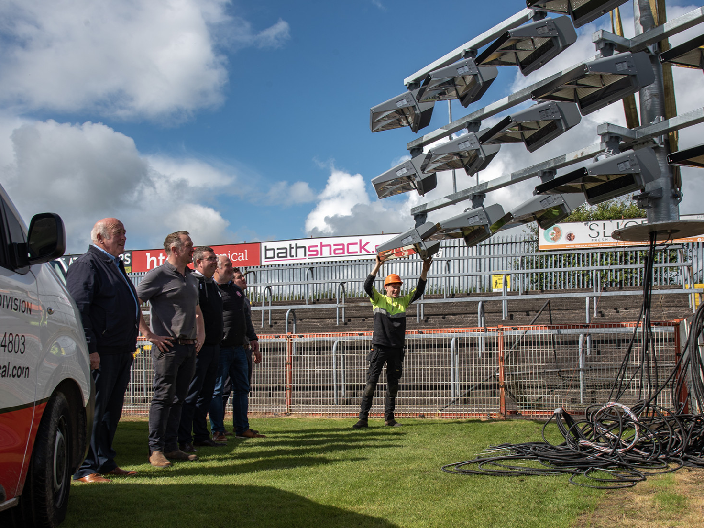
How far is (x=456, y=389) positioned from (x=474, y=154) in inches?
156

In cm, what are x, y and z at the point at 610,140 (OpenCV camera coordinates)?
(227, -108, 541)

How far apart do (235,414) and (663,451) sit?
15.2 feet

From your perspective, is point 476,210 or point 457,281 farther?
point 457,281

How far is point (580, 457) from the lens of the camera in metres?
4.98

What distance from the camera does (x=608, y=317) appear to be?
47.4 feet

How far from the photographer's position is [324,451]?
19.7 feet

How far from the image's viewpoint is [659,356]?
7904 mm

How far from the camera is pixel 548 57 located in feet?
18.5

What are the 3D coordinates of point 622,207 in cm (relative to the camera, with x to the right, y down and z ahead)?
(2281, -477, 5197)

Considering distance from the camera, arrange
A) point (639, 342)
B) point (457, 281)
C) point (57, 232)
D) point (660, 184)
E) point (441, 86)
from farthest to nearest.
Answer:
point (457, 281) → point (639, 342) → point (441, 86) → point (660, 184) → point (57, 232)

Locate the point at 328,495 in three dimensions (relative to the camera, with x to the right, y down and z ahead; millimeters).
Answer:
(-147, 1496, 4091)

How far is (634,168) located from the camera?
524cm

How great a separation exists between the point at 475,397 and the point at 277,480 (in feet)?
16.4

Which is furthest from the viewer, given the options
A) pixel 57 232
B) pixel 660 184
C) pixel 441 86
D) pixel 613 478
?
pixel 441 86

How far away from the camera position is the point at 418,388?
9.63 meters

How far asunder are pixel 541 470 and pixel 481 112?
367cm

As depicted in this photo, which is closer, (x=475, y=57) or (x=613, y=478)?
(x=613, y=478)

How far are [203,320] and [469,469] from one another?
118 inches

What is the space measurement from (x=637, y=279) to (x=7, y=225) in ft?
49.8

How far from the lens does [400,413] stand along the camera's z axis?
31.0 ft

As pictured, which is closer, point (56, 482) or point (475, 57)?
point (56, 482)

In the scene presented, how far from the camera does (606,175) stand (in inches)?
210
